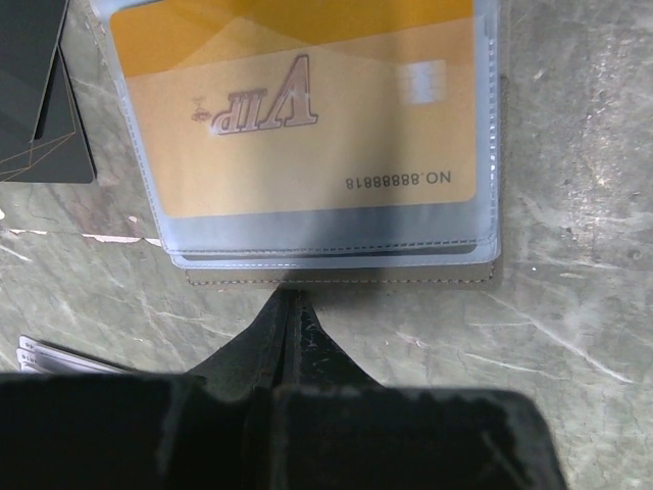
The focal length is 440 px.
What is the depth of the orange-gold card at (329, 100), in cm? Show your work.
Real size: about 8.6 cm
Edges: (133, 111), (475, 92)
Size in the image = sqrt((475 - 133)^2 + (111 - 92)^2) = 343 px
Distance from the camera = focal length * real size / size in the image = 440 * 8.6 / 343 = 11.0 cm
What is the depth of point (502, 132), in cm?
10.9
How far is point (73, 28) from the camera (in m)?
0.12
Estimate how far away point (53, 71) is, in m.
0.13
